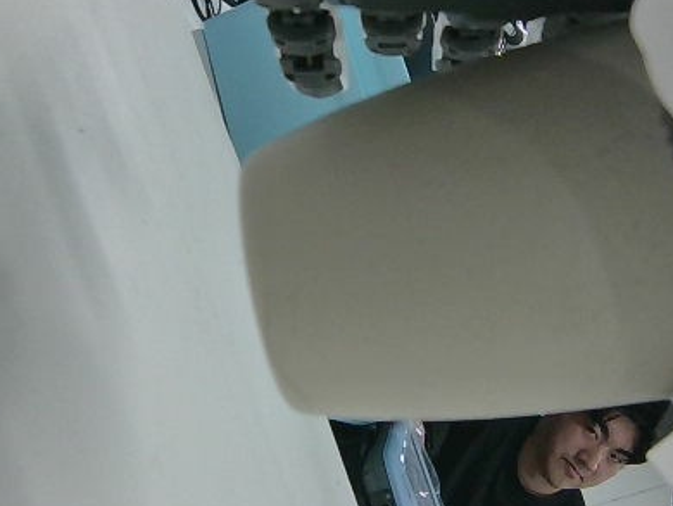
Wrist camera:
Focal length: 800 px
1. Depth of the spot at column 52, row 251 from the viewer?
Looks like 0.238 m.
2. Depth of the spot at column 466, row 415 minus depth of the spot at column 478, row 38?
That's about -0.025 m.
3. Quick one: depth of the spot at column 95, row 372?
It's roughly 0.241 m from the lens.
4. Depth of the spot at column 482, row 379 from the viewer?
That's 0.118 m.
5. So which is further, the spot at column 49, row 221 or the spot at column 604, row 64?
That would be the spot at column 49, row 221.
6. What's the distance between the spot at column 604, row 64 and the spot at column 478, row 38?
Roughly 0.043 m.
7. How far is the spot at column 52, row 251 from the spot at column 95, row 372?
They're about 0.038 m apart.
